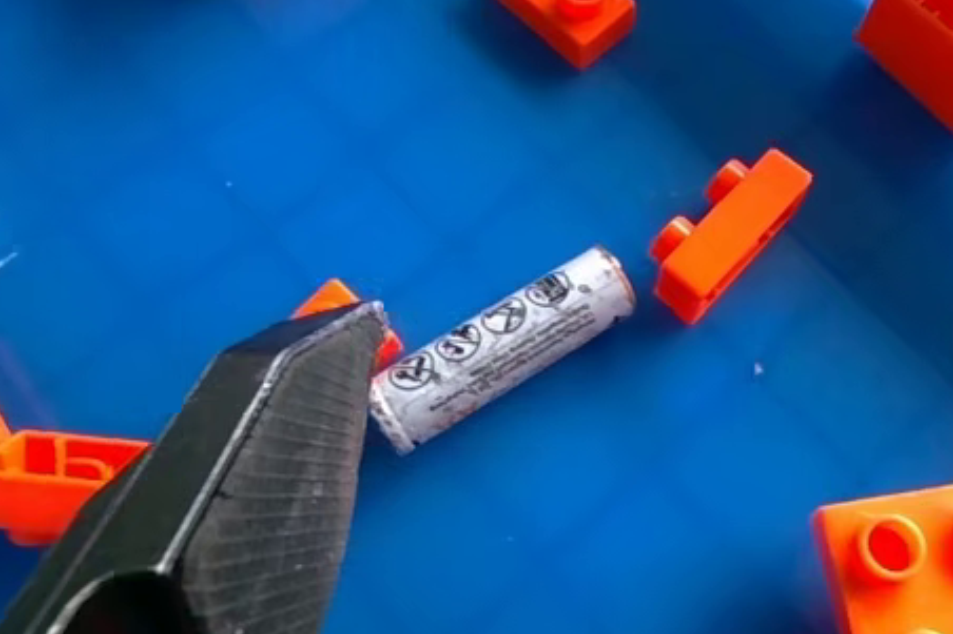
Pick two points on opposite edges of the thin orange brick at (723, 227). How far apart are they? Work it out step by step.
True span ~ 3.3 cm
Opposite edges: (661, 296), (787, 157)
Apparent span = sqrt((787 - 661)**2 + (296 - 157)**2) = 188 px
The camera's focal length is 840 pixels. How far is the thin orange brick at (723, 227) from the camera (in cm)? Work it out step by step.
Distance from the camera = focal length * true span / apparent span = 840 * 3.3 / 188 = 14.7 cm
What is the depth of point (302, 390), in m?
0.077
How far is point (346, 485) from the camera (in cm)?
8.8
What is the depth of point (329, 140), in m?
0.161
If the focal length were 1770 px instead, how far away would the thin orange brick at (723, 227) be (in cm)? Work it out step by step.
Distance from the camera = focal length * true span / apparent span = 1770 * 3.3 / 188 = 31.1 cm
